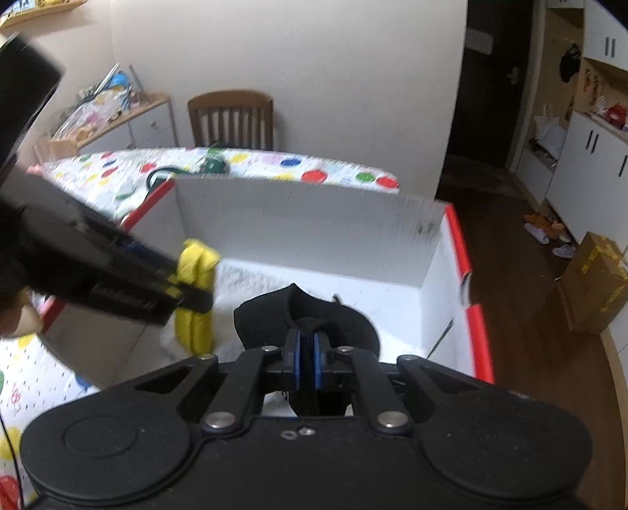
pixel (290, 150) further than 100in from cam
nope

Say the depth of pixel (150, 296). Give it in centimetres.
11.4cm from the camera.

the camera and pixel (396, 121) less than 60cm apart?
nope

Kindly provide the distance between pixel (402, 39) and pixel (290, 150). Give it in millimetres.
Around 693mm.

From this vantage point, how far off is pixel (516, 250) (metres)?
1.495m, roughly.

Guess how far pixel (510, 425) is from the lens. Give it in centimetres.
Estimated at 4.6cm.

